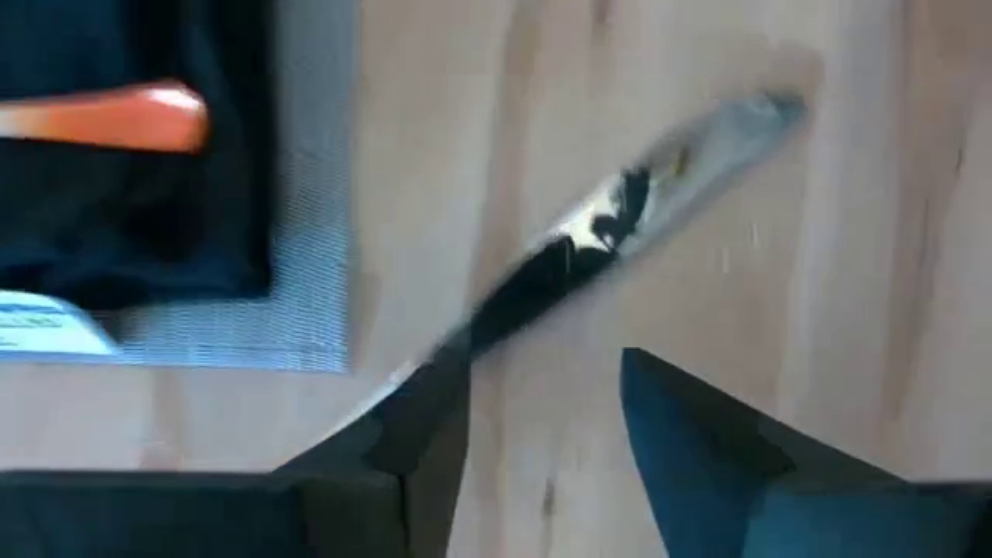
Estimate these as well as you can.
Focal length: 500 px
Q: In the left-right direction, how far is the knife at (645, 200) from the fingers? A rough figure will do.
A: Best guess: 1 in right.
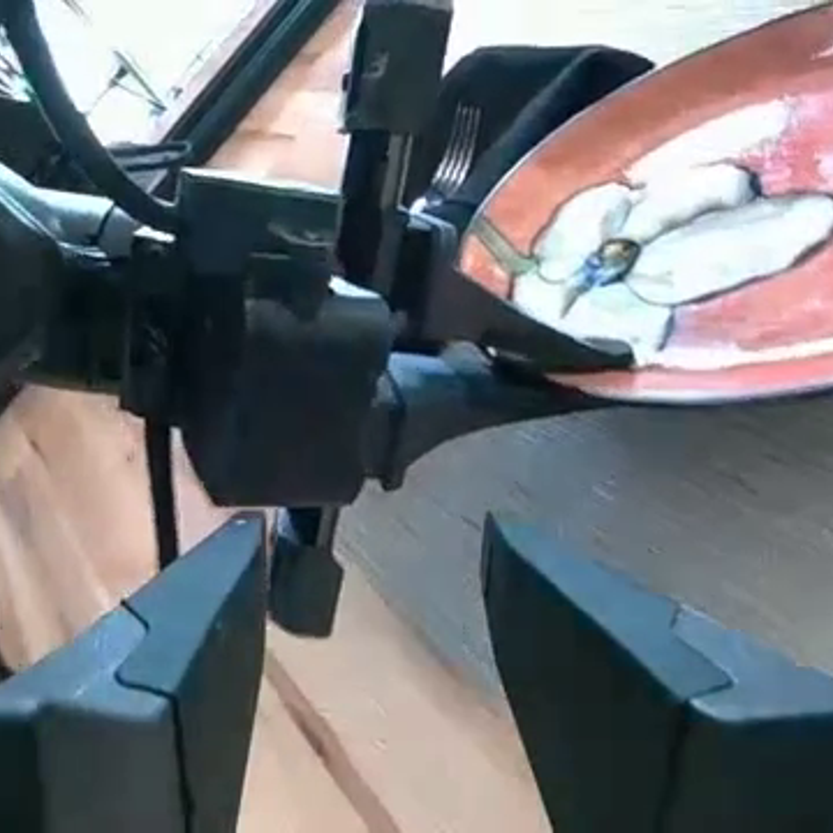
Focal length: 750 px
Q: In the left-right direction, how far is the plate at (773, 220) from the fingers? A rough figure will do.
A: Best guess: 5 in right.
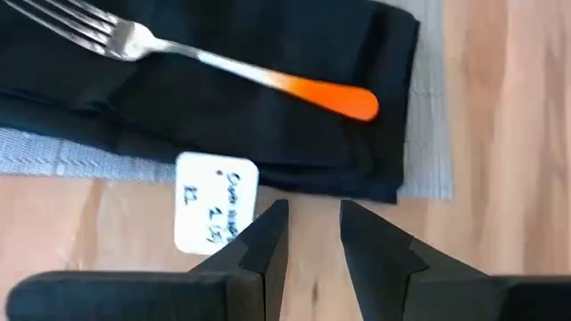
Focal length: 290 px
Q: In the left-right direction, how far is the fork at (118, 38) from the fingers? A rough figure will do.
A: Best guess: 4 in left.
